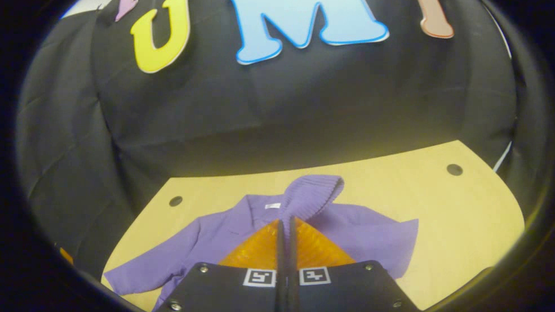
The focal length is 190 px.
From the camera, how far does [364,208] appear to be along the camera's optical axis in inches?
12.61

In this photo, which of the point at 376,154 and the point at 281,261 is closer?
the point at 281,261

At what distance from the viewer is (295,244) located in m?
0.101

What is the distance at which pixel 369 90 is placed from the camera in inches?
14.03

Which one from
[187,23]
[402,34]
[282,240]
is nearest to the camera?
[282,240]

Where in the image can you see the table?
[458,216]

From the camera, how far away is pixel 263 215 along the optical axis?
1.284 feet

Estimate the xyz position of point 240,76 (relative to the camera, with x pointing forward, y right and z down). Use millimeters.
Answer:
(382, -90, -210)

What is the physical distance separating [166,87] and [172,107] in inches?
2.90

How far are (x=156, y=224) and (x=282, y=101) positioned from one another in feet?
1.742

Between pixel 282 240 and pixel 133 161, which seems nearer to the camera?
pixel 282 240

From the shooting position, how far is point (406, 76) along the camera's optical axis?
316mm

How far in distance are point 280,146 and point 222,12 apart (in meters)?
0.432

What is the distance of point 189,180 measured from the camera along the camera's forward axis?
60.0 cm

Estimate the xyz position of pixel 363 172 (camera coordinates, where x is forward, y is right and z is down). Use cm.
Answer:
(44.1, 22.7, 5.4)

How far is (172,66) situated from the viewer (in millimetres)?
387

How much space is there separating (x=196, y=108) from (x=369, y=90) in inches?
17.76

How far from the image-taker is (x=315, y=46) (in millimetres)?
311

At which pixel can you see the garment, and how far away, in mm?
(216,235), 359 mm
